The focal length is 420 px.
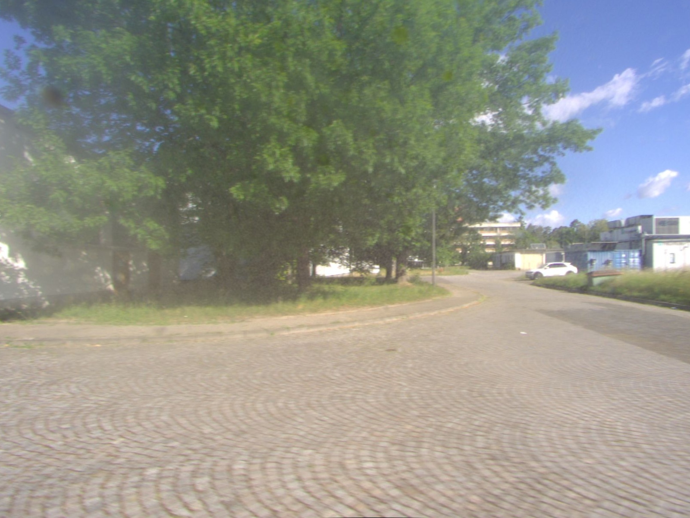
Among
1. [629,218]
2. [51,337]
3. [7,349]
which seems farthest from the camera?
[629,218]

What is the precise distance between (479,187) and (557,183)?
6397mm

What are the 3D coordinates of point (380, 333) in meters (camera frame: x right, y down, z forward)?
(0.83, 1.66, 9.82)

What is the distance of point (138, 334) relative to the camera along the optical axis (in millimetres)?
9430

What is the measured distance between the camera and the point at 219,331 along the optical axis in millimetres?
9749

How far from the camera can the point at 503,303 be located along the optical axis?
1737 centimetres

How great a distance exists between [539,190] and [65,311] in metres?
22.2

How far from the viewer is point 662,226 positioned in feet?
124

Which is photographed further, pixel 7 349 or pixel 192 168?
pixel 192 168

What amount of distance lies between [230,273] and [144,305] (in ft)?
25.1

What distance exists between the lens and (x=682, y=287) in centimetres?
1605

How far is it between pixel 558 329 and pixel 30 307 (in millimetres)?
14226

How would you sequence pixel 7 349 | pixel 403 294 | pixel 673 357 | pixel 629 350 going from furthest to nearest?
pixel 403 294 > pixel 7 349 > pixel 629 350 > pixel 673 357

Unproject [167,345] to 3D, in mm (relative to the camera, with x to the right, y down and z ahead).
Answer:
(-3580, 1676, 8780)

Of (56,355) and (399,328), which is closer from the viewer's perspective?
(56,355)

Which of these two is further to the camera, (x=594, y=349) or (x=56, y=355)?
(x=56, y=355)

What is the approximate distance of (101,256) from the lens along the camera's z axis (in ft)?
51.9

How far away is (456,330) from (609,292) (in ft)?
49.4

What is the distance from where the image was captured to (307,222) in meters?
13.6

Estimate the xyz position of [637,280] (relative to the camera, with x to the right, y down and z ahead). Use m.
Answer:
(13.94, 0.98, 19.27)

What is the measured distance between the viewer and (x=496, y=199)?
85.9 ft

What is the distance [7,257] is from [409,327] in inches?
439

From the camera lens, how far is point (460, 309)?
15.1 meters
